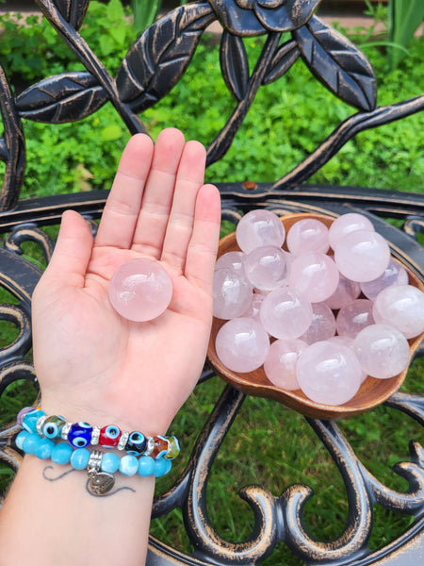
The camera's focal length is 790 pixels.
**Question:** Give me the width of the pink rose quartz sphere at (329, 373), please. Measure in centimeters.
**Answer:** Best guess: 4.0 cm.

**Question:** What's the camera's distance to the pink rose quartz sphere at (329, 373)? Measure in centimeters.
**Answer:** 46.8 cm, roughly.

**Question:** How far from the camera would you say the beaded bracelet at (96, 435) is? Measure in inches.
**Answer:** Approximately 17.1 in.

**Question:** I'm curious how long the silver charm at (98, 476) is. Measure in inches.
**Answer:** Approximately 1.0 in.

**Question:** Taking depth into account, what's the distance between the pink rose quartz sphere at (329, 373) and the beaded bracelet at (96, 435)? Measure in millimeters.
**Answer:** Approximately 140 mm.

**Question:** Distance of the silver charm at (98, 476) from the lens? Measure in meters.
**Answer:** 0.431 m or so.

